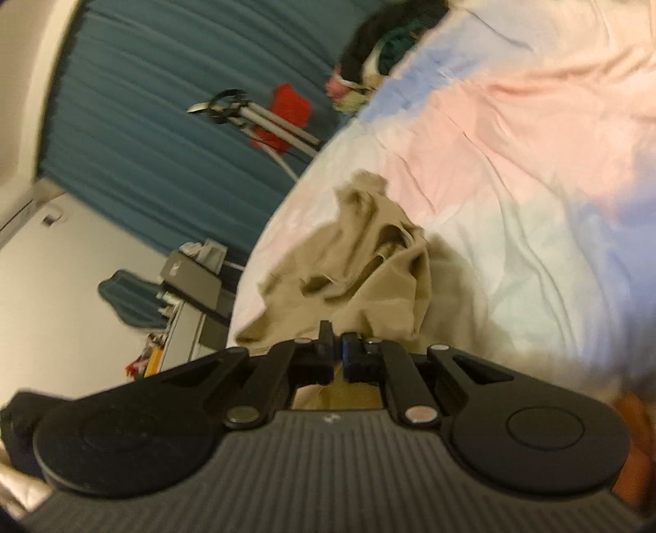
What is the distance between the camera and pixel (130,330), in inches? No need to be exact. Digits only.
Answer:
64
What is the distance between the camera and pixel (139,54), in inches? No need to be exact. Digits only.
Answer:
49
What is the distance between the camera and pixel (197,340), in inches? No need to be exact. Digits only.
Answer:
56
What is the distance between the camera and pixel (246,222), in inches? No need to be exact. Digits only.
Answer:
77
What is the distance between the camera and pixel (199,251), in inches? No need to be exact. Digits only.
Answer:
75
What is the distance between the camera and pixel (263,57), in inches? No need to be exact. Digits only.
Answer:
54
